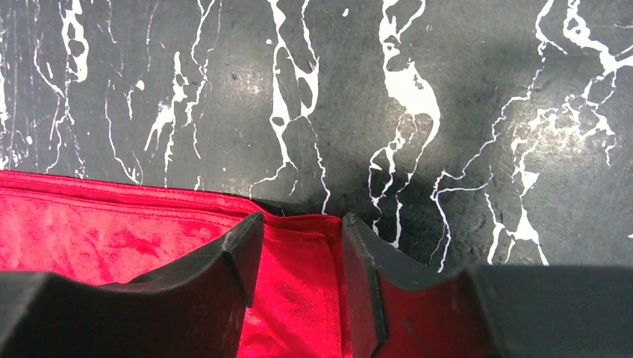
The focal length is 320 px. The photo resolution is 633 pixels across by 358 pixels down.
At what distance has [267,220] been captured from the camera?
0.168 meters

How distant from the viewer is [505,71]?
117mm

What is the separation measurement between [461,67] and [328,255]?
100 mm

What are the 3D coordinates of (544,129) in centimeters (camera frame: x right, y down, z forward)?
(8.2, -1.9, 11.6)

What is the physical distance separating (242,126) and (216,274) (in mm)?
103

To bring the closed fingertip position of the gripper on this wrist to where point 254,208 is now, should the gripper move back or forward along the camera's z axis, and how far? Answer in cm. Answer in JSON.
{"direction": "forward", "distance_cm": 2.4}

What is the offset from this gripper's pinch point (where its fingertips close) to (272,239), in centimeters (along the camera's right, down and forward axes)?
(-1.5, 1.2, 1.8)

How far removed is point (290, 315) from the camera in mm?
170

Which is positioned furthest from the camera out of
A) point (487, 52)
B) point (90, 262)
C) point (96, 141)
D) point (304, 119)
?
point (90, 262)

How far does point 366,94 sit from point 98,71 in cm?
17.7

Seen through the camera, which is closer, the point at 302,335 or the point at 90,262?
the point at 302,335

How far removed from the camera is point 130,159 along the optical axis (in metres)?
0.208

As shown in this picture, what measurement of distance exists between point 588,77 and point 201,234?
19.2cm

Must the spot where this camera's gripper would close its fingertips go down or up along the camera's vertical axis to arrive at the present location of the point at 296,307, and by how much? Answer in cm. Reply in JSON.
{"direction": "down", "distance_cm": 4.8}

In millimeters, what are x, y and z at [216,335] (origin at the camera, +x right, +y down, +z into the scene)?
(-24, 37, 77)

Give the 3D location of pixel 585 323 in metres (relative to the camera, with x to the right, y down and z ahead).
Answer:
(0.026, 0.013, 0.030)

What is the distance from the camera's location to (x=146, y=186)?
8.13 inches

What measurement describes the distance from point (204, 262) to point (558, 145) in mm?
125

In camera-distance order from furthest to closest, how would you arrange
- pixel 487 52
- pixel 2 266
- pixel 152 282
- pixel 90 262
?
pixel 2 266, pixel 90 262, pixel 487 52, pixel 152 282

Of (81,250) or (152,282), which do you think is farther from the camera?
(81,250)

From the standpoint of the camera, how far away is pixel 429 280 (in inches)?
2.83

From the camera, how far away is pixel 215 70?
16.9 centimetres

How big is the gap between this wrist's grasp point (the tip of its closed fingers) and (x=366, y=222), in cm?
3.1

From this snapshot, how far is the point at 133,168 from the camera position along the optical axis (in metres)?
0.208

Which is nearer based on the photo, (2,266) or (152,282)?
(152,282)

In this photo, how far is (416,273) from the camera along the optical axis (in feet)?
0.254

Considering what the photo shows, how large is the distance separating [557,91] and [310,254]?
0.121m
